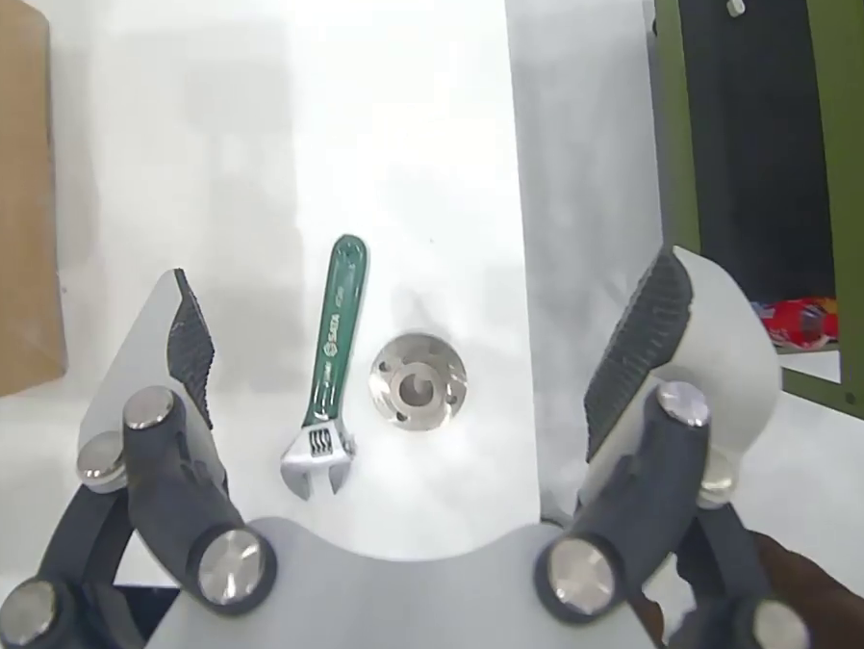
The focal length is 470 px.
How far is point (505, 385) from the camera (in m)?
0.270
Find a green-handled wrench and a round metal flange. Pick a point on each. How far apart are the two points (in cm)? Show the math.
Green-handled wrench: at (328, 362), depth ≈ 27.3 cm
Round metal flange: at (419, 382), depth ≈ 25.7 cm
Difference in the image plane ≈ 5.4 cm
Depth difference = 27.3 − 25.7 = 1.6 cm
Straight-line distance = √(difference in the image plane² + depth difference²) = √(5.4² + 1.6²) = 5.6 cm
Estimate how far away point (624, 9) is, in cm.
86.4
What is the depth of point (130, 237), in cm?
28.8
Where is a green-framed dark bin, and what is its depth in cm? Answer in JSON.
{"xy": [782, 151], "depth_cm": 71.4}
